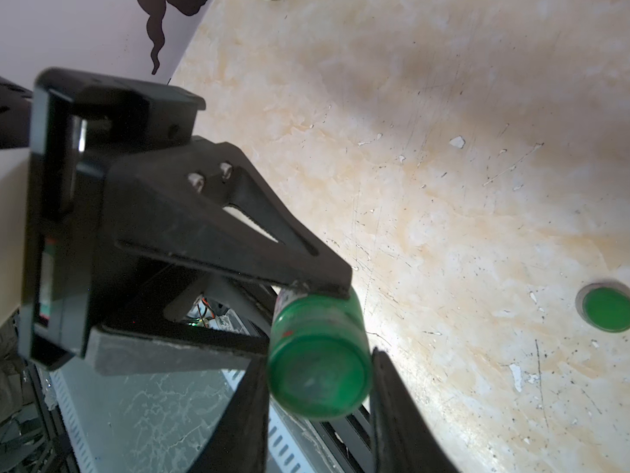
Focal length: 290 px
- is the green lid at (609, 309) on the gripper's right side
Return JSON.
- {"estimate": true}
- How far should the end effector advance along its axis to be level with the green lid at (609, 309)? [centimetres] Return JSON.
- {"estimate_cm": 10.6}
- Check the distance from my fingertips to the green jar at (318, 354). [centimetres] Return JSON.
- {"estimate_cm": 1.4}
